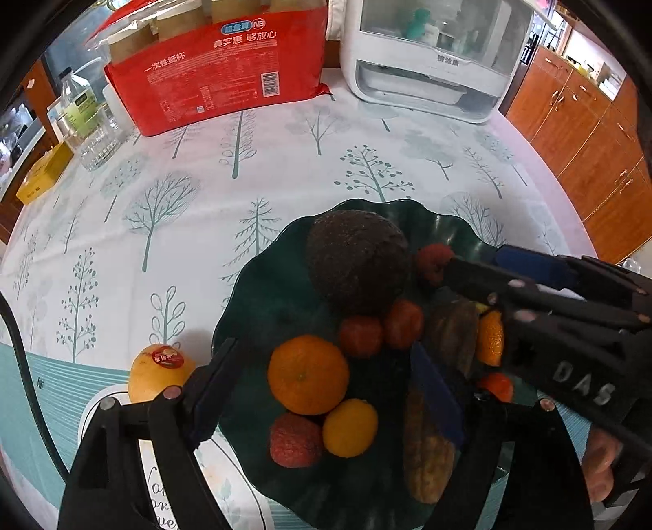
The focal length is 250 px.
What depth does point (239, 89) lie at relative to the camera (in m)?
0.246

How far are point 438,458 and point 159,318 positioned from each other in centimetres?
21.8

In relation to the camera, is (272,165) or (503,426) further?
(272,165)

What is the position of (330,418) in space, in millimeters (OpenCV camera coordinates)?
(3, 78, 122)

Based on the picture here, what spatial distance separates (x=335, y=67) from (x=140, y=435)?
56.6 cm

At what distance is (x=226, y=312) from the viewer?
0.146 m

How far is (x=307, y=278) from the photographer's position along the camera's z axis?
0.556ft

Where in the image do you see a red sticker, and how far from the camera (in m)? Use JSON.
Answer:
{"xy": [168, 356], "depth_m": 0.120}

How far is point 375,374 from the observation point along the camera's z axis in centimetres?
15.1

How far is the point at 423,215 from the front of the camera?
185 mm

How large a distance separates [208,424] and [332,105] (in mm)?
366

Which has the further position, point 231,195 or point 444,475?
point 231,195

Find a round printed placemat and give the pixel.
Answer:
(239, 491)

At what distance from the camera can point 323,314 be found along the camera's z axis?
0.546 feet

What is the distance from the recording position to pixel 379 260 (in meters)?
0.131

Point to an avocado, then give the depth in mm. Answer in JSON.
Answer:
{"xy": [357, 257], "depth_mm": 130}

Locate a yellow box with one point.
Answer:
[41, 171]

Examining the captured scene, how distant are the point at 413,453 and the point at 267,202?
0.728 ft

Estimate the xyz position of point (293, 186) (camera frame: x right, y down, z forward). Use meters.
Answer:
(-0.029, -0.084, 0.222)

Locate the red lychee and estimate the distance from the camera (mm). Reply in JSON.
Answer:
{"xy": [434, 263], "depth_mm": 163}

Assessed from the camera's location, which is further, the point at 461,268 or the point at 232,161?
the point at 232,161

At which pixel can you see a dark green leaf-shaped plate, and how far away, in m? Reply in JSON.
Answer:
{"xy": [261, 294], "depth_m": 0.157}

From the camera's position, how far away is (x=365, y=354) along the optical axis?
5.56 inches
